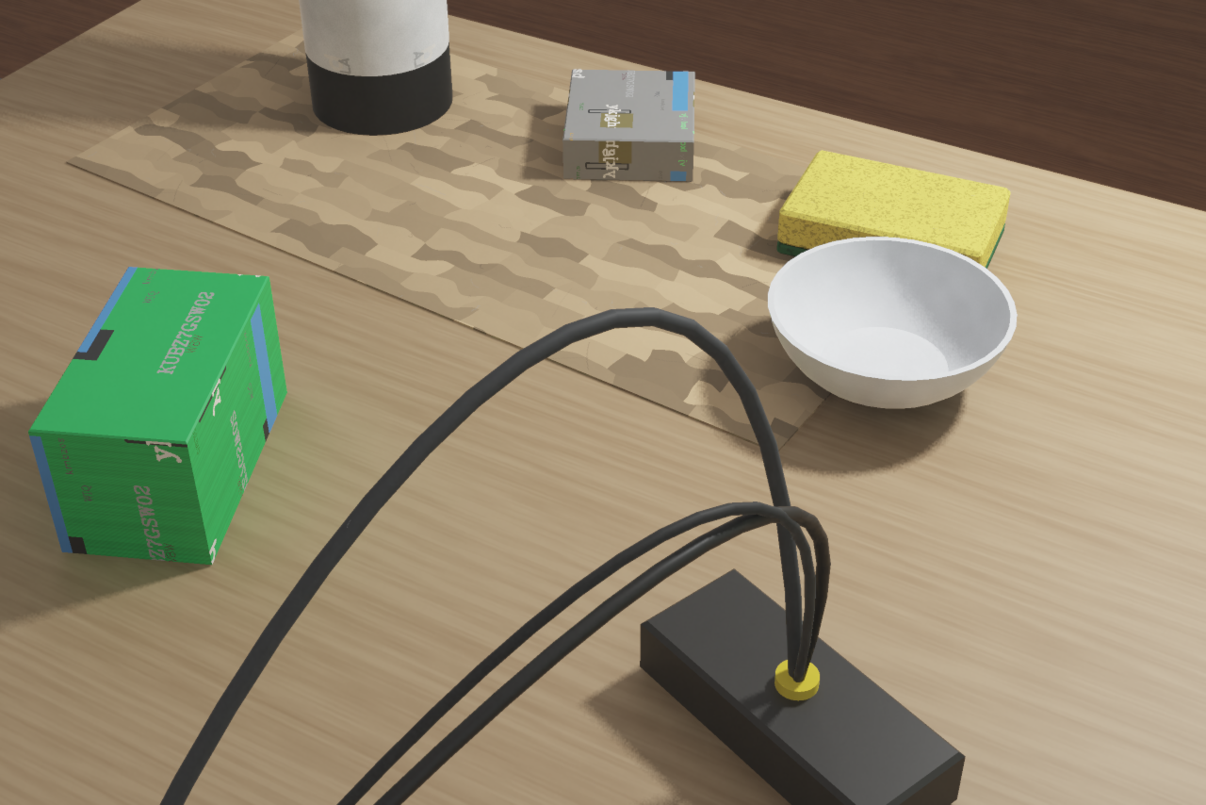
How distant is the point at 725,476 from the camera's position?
2.576 ft

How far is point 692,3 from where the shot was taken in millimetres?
2970

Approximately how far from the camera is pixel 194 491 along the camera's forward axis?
2.340 feet

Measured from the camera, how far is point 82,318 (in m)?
0.886

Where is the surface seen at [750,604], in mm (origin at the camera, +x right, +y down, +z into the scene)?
(59, 81, 680)

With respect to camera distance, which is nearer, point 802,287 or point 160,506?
point 160,506

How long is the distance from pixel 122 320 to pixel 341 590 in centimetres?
16.1

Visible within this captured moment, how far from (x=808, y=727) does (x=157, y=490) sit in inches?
11.42

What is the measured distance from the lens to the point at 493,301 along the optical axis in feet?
2.931

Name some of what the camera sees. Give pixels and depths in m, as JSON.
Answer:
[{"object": "box", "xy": [629, 125], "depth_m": 0.983}, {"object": "sponge", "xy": [890, 207], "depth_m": 0.912}]

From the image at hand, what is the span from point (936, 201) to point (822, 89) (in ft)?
6.093

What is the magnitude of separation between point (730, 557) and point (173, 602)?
0.241m

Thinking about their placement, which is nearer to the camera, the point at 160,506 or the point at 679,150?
the point at 160,506

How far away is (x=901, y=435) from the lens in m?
0.807

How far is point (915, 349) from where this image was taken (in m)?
0.852

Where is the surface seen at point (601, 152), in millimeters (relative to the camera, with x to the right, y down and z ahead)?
(-1, -144, 976)

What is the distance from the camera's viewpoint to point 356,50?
99.5 cm
